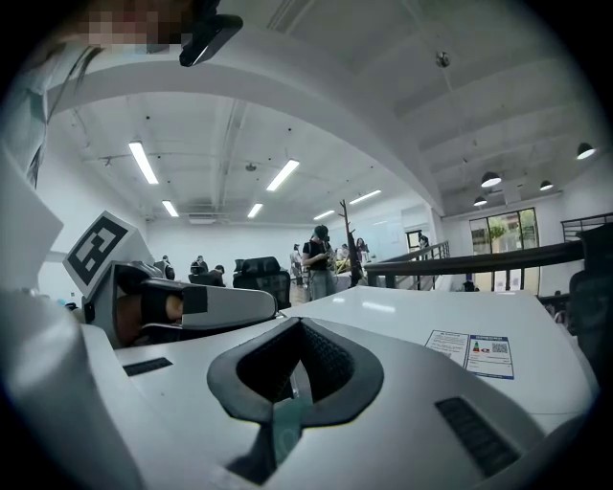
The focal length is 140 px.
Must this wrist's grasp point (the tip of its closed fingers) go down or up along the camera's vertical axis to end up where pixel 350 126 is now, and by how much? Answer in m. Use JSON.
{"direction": "up", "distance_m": 1.094}

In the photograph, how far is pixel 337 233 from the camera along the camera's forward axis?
4.837m

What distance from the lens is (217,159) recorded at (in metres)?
2.477

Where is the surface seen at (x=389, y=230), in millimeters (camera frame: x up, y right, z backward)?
(525, 2650, -4194)

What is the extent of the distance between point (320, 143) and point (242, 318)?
3326 millimetres

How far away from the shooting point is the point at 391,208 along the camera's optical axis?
4171 mm

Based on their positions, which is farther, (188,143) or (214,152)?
(214,152)

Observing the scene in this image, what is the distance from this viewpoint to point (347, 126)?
40.05 inches

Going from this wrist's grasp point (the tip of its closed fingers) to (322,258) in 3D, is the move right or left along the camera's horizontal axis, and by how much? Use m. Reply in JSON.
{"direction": "right", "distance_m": 0.223}

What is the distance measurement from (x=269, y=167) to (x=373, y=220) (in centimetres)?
354.2

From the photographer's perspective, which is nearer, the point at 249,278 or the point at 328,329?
the point at 328,329

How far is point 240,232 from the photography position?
442.4cm

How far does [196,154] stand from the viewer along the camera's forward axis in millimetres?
2205

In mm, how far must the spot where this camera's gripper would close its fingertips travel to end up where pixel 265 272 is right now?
1286

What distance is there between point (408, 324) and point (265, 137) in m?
3.170

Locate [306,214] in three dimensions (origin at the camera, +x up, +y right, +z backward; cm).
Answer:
(118.8, 5.9, -531.3)

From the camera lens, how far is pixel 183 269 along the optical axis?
11.793 feet

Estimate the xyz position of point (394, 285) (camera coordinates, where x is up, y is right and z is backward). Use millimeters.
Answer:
(-242, 551, -804)

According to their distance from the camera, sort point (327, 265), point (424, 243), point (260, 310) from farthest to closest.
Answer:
point (424, 243) → point (327, 265) → point (260, 310)

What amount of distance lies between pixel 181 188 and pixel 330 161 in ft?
12.848

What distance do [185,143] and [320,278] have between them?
331.4cm

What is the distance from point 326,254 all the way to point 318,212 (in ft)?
12.403

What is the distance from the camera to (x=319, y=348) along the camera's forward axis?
0.080 m

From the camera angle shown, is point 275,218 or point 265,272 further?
point 275,218

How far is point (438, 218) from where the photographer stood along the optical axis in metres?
3.539

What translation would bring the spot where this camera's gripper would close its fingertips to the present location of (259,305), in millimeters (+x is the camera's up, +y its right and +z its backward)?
(6, -30, -2)

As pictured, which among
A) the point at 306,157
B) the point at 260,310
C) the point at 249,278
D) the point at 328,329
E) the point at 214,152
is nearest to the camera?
the point at 328,329
